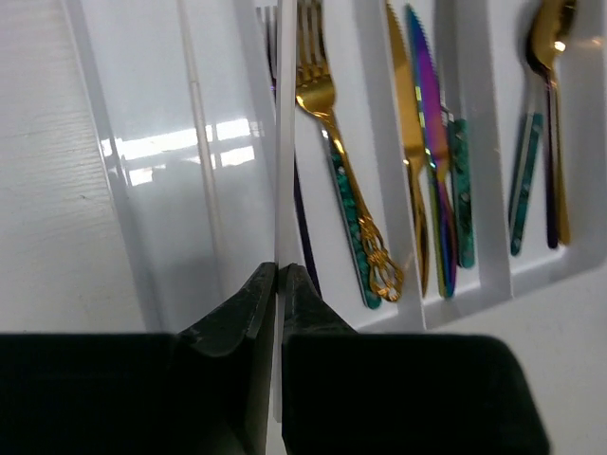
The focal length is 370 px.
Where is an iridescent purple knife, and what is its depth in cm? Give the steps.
Pixel: (427, 81)
Edges: (420, 24), (453, 294)
Size in the image = sqrt((453 - 420)^2 + (294 - 24)^2) = 272 px
Real size ≈ 20.2 cm
Depth = focal length * real size / size in the image = 370 * 20.2 / 272 = 27.5 cm
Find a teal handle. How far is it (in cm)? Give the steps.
Pixel: (456, 128)
Edges: (456, 119), (466, 267)
Size in the image = sqrt((466 - 456)^2 + (267 - 119)^2) = 148 px
Real size ≈ 11.3 cm
Depth = focal length * real size / size in the image = 370 * 11.3 / 148 = 28.2 cm
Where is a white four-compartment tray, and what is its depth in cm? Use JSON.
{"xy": [131, 43], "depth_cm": 21.1}
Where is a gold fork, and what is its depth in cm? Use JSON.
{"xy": [315, 92], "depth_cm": 23.5}
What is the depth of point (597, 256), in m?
0.313
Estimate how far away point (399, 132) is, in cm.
23.6
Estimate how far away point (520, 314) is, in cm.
33.1
